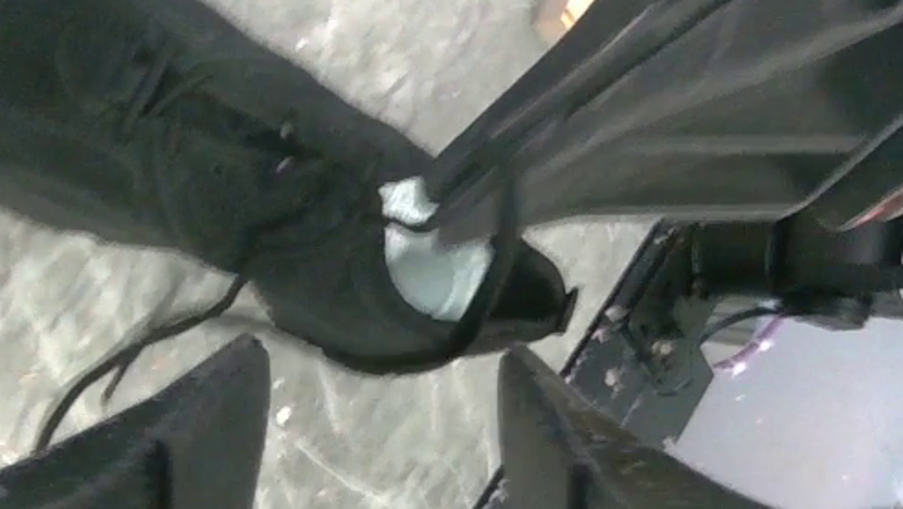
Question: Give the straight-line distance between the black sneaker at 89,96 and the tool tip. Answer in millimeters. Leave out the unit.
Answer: 148

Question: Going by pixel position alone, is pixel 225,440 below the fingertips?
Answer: yes

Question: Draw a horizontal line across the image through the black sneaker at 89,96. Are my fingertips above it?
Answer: no

